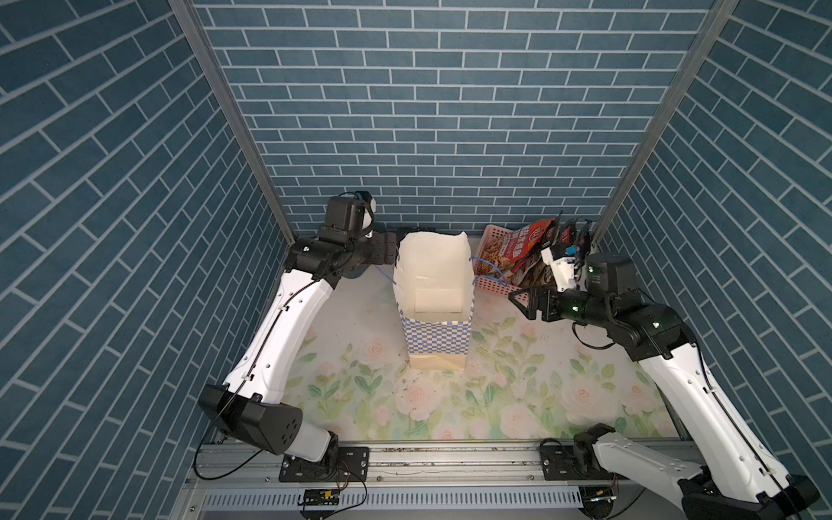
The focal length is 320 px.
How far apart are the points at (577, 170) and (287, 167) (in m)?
0.952
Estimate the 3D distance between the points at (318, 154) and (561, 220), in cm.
77.8
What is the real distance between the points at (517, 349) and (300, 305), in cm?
68.5
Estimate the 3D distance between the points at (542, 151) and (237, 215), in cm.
94.0
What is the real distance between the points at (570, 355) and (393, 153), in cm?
81.7
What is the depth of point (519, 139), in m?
0.971
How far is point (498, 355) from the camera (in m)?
0.934
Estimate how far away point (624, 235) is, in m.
1.111
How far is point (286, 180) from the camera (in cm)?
107.6
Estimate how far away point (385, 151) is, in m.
0.999
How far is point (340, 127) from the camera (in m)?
0.945
